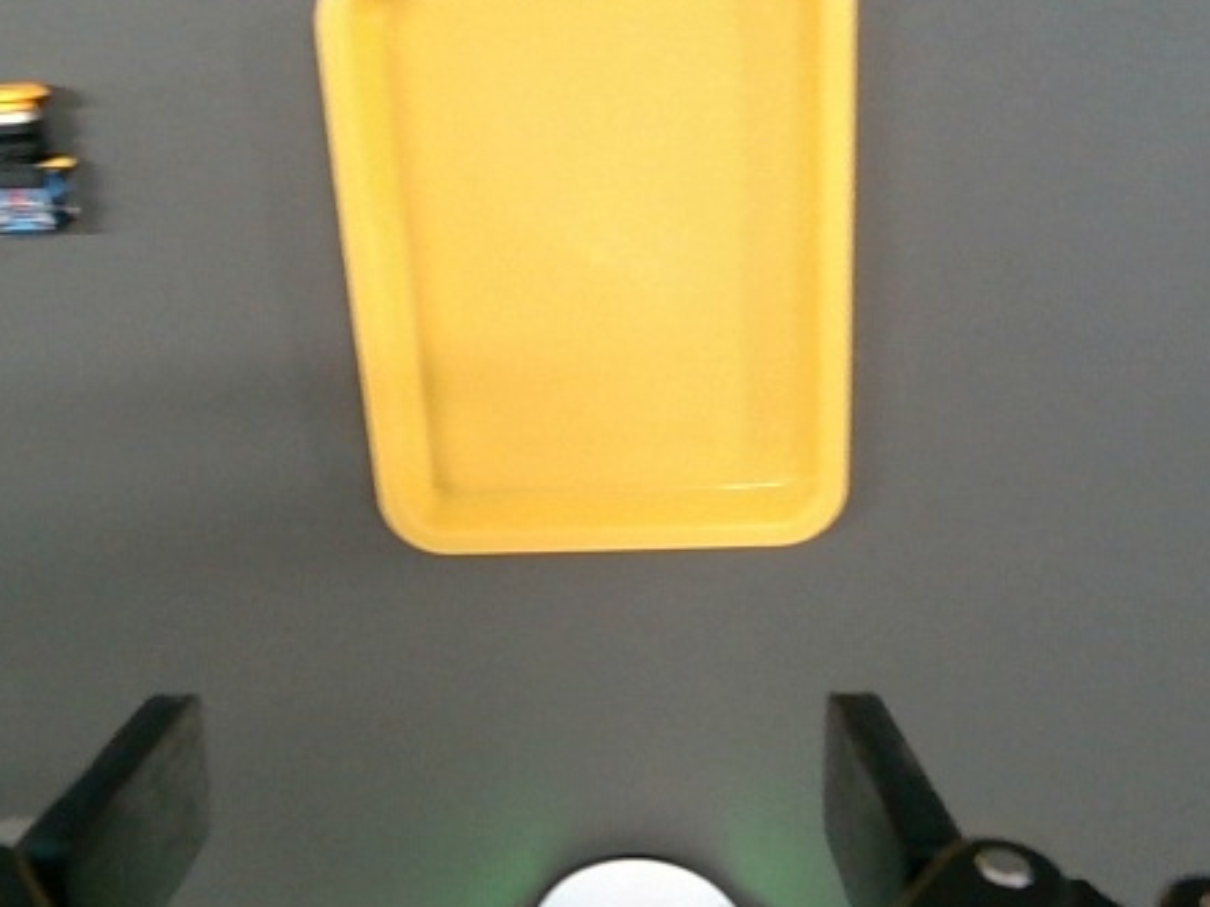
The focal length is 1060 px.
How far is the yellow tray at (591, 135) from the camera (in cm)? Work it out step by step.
Real size ≈ 26.6 cm
Edges: (345, 246), (850, 232)
Size in the image = √((850 - 345)² + (246 - 232)²) = 505 px
Depth = focal length × real size / size in the image = 1060 × 26.6 / 505 = 55.8 cm
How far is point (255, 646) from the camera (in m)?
0.689
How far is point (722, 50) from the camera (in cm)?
54.9
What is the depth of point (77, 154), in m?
0.595
